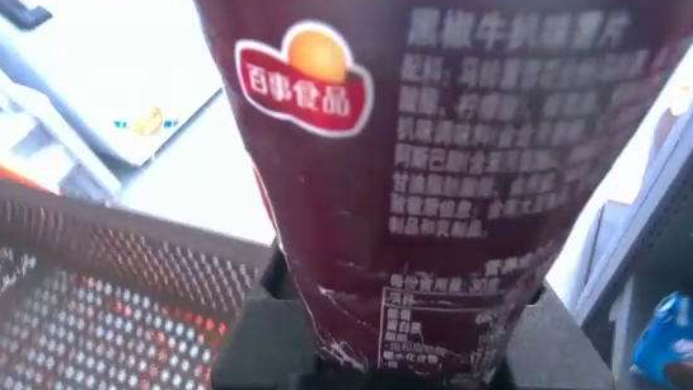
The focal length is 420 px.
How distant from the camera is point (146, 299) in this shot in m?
0.347

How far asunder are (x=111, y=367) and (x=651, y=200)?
23.88 inches

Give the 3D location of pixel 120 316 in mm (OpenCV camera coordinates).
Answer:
(-183, 99, 340)

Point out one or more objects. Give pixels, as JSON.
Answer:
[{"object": "can", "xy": [455, 154]}]

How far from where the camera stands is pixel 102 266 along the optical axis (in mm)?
349

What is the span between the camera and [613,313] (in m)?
0.632

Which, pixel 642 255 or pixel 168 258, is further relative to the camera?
pixel 642 255

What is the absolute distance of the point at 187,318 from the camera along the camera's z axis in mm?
332

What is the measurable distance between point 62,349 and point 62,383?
0.091 ft

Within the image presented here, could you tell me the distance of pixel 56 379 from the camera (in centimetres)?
31.5

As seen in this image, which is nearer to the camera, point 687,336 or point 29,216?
point 29,216

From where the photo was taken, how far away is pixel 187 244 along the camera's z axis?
0.284 m

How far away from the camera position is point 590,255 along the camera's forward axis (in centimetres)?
98.0

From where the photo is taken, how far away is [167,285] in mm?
324

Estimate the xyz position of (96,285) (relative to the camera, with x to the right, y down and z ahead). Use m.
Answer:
(-0.216, 0.078, 0.363)

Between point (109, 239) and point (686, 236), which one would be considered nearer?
point (109, 239)

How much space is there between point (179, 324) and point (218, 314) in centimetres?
3.6

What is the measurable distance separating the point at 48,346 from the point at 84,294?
4.6 cm
